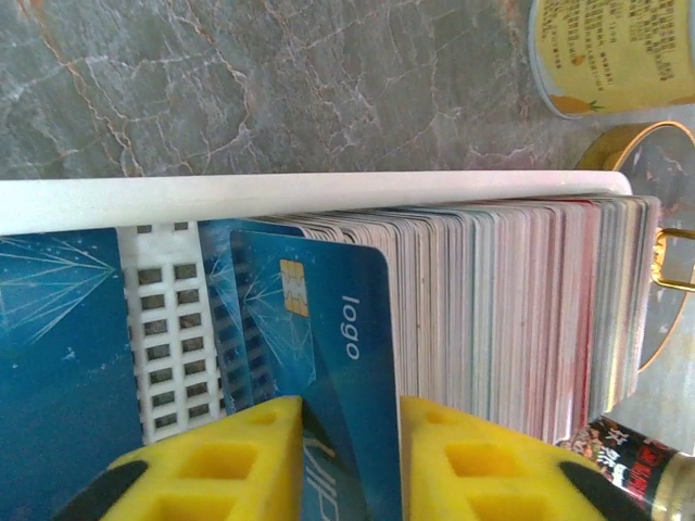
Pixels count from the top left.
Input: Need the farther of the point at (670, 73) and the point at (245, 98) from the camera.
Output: the point at (670, 73)
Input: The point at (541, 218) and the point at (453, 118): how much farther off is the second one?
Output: 5.1 centimetres
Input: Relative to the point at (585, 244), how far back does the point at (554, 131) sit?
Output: 7.6 centimetres
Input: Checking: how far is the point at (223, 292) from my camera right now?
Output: 11.0 centimetres
